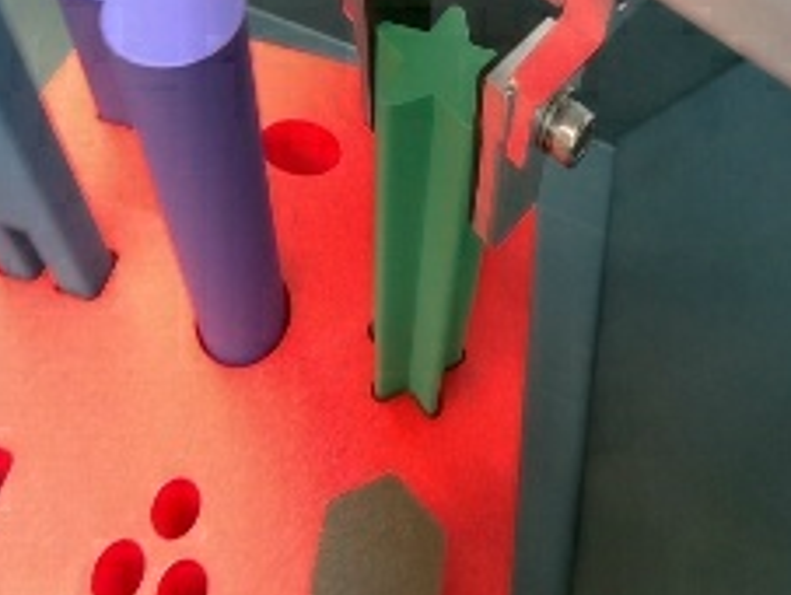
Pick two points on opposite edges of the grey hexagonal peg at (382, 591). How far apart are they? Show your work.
Real size ≈ 3.0 cm
Edge pixels: (313, 591), (442, 591)
Size in the image = 442 − 313 = 129 px
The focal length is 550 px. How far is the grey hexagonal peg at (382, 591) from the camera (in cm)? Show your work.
Depth = focal length × real size ÷ size in the image = 550 × 3.0 ÷ 129 = 12.8 cm
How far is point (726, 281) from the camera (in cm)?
23.7
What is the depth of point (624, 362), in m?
0.256
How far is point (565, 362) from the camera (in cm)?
27.2
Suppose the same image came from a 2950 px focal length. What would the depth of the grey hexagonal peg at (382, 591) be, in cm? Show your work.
Depth = focal length × real size ÷ size in the image = 2950 × 3.0 ÷ 129 = 68.6 cm
